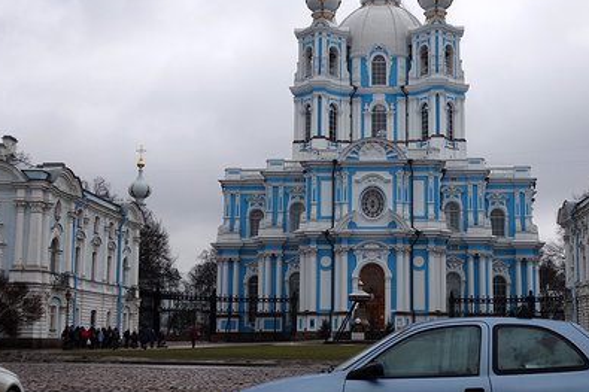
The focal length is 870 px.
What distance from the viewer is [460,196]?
6248cm

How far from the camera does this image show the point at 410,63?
6680 cm

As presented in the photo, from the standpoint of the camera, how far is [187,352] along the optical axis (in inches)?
1380

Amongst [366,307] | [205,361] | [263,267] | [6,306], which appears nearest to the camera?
[205,361]

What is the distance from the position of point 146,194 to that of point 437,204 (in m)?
23.2

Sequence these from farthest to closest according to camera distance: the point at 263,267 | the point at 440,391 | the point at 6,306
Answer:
1. the point at 263,267
2. the point at 6,306
3. the point at 440,391

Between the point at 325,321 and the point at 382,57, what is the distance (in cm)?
2265

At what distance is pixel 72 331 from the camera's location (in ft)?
143

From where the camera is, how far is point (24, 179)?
4406 cm

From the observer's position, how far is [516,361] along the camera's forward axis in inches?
314

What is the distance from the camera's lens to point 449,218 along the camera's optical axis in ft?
206

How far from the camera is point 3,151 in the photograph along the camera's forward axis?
45.5 meters

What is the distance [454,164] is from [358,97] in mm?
9393

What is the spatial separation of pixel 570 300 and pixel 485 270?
26.8 feet

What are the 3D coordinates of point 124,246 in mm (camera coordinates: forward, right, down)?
(57095, -10939, 3268)

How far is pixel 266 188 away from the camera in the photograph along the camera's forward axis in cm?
6524

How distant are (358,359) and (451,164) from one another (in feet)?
182

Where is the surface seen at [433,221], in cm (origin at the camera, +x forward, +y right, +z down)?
(5761, 926, 170)

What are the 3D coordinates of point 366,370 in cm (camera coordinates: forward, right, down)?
(796, 66, 160)

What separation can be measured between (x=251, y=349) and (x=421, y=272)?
2100 centimetres

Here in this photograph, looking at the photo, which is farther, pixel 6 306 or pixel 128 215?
pixel 128 215

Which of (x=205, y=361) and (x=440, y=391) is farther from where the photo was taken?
(x=205, y=361)

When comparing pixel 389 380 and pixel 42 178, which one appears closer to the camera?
pixel 389 380
